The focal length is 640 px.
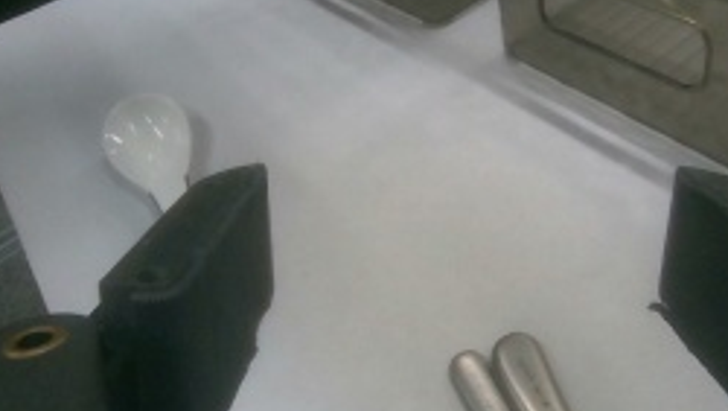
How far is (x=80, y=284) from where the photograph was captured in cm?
28.7

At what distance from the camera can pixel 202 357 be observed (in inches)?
3.01

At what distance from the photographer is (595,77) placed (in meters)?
0.28

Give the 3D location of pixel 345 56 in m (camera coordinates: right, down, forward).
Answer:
(-0.010, -0.085, 0.361)

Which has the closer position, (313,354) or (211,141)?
(313,354)

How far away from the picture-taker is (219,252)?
0.266 feet

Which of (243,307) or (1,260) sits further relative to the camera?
(1,260)

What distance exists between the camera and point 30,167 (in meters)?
0.35

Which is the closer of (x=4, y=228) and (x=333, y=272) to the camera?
(x=333, y=272)

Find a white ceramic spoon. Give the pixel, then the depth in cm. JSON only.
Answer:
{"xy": [147, 141], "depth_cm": 32.4}

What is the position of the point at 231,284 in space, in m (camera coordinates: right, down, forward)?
(-0.017, 0.010, 0.085)

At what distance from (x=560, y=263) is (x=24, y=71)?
36.9 cm

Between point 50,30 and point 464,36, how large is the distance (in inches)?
11.88

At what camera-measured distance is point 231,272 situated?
0.280 feet

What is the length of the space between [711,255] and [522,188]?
0.18 metres

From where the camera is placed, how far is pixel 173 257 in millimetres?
77

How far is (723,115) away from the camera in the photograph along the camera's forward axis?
0.23 meters

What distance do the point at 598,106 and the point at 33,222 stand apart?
27.8 cm
